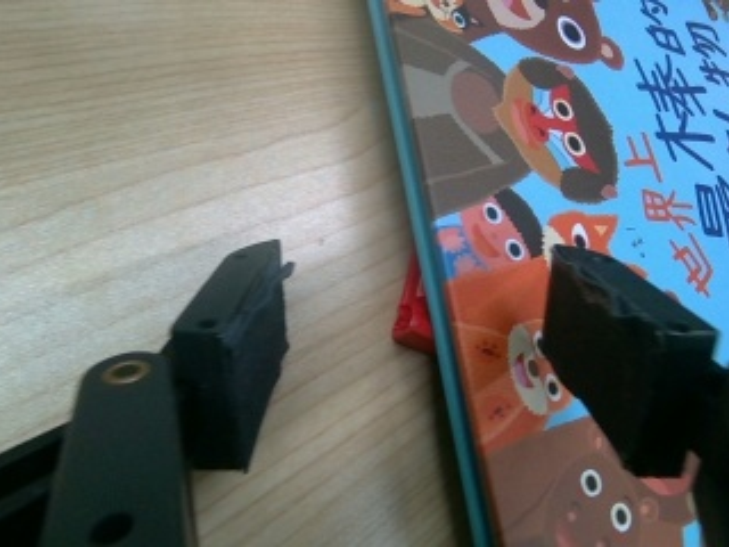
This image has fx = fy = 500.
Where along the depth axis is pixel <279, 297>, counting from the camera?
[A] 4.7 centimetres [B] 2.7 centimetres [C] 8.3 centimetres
C
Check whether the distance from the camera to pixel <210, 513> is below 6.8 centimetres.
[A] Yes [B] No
B
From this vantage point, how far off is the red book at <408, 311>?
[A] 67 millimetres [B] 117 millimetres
B
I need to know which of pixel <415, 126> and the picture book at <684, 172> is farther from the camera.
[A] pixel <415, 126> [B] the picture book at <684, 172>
B
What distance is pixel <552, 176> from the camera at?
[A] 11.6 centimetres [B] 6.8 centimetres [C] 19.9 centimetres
A
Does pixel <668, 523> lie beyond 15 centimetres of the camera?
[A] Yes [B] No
B
